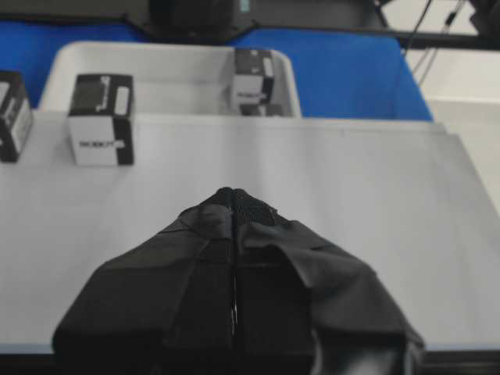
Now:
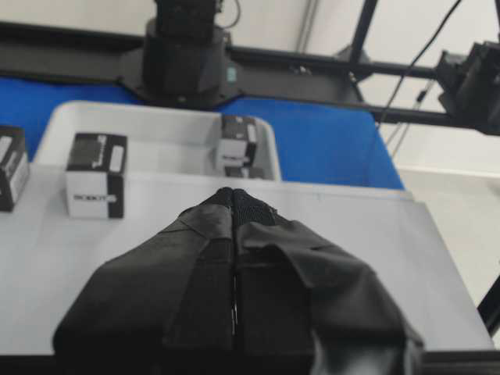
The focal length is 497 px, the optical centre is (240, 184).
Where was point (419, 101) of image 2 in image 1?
[448, 24]
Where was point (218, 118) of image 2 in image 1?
[231, 52]
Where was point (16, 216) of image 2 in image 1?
[20, 168]
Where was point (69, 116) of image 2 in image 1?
[73, 57]
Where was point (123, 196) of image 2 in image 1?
[131, 141]
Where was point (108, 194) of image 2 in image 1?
[116, 139]
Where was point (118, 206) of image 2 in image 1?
[127, 152]
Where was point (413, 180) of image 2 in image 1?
[439, 110]
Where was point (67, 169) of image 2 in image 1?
[70, 114]
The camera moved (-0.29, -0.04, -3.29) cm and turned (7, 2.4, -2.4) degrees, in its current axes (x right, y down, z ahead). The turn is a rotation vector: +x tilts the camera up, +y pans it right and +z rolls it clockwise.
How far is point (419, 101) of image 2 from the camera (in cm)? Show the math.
Match in image 1: (448, 24)
Lens distortion: small
Without the rotation = (448, 24) rotated by (-7, -2.4, 2.4) degrees = (423, 99)
Disparity in x = 423 - 419 = 4 px, too small to triangulate
Estimated depth ≈ 99.9 cm
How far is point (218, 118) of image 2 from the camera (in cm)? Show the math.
Match in image 1: (231, 52)
Lens distortion: small
Without the rotation = (231, 52) rotated by (-7, -2.4, 2.4) degrees = (215, 114)
Disparity in y = 114 - 118 = -4 px, too small to triangulate
Estimated depth ≈ 67.2 cm
